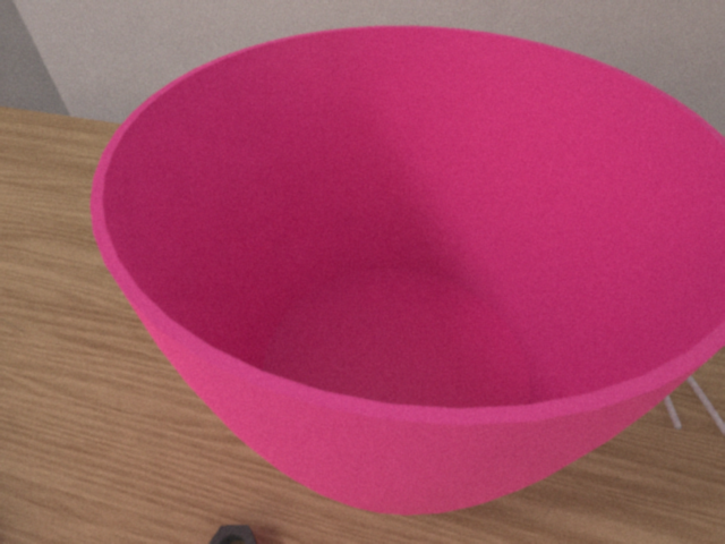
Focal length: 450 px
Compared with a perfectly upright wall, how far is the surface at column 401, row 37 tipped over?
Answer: About 2°
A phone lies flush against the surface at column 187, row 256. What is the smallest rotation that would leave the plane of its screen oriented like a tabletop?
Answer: About 82°
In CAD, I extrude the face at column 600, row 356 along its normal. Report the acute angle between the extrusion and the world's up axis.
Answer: About 78°
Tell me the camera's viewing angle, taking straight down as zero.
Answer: About 43°
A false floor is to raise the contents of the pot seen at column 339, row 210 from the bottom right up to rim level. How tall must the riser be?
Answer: About 7.2 inches
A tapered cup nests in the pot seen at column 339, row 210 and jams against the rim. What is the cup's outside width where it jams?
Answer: About 9.9 inches
